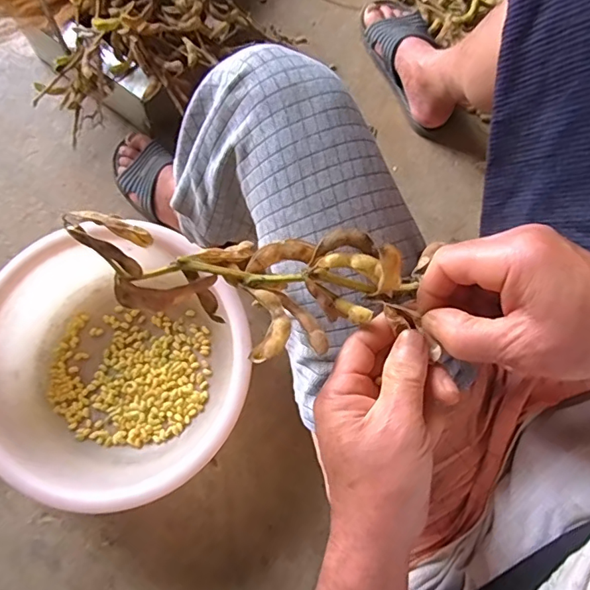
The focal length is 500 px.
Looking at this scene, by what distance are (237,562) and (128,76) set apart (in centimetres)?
71.5

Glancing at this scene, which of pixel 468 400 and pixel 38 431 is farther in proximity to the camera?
pixel 38 431

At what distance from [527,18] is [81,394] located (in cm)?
70.3

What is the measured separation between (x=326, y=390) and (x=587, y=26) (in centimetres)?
32.4

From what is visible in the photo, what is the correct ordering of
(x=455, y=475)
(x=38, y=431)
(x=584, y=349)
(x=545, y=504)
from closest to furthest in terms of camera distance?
(x=584, y=349), (x=545, y=504), (x=455, y=475), (x=38, y=431)

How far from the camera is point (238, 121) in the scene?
0.34 metres

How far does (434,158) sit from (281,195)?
1.864ft

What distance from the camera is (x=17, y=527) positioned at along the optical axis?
699 mm

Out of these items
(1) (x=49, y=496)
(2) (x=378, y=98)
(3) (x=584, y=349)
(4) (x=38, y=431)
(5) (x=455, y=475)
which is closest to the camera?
(3) (x=584, y=349)

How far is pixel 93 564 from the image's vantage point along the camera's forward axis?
2.256 feet

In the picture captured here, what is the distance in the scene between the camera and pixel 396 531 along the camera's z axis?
26.6 cm

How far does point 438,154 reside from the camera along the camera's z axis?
82.6 cm

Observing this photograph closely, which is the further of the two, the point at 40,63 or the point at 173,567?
the point at 40,63

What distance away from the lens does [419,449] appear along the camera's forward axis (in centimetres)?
26.7

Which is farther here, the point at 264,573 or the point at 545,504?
the point at 264,573

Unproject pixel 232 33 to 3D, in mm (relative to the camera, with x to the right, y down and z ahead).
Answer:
(-97, -405, 784)

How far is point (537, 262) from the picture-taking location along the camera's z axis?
0.802 feet

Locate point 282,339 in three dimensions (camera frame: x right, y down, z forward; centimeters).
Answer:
(-0.7, 2.6, 28.9)

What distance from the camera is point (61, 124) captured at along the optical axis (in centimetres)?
84.0

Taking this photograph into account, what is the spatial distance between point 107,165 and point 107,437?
1.416 feet

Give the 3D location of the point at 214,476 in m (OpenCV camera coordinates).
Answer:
(-0.116, 0.261, 0.714)

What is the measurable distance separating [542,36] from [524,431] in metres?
0.29

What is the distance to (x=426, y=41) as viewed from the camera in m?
0.78
